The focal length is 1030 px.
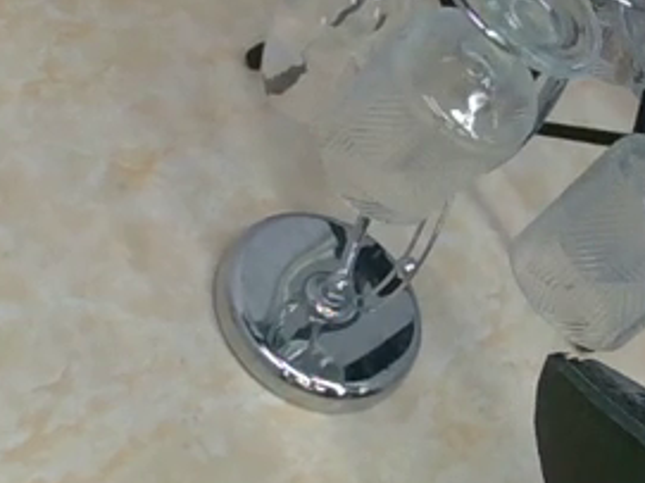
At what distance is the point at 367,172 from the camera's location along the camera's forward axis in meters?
0.428

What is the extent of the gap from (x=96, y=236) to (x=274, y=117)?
0.636 feet

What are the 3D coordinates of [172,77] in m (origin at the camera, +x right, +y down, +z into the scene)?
(-0.115, -0.124, 0.773)

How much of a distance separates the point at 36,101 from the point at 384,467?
342 millimetres

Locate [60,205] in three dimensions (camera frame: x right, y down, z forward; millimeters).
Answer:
(-172, -23, 664)

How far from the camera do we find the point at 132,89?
2.457 ft

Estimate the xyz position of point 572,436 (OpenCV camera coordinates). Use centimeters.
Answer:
(3.2, 2.5, 13.5)

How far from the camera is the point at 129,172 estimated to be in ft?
2.308

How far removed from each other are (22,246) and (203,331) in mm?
126

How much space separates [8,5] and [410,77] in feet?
1.450

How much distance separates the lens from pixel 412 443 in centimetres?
67.8

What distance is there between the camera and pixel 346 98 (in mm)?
433

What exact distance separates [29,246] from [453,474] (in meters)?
0.310

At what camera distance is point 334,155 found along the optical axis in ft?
1.437

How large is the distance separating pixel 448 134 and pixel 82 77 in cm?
40.5

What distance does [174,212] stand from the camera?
0.700 m

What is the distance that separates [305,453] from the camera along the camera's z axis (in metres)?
0.640

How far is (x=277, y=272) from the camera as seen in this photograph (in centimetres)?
68.7
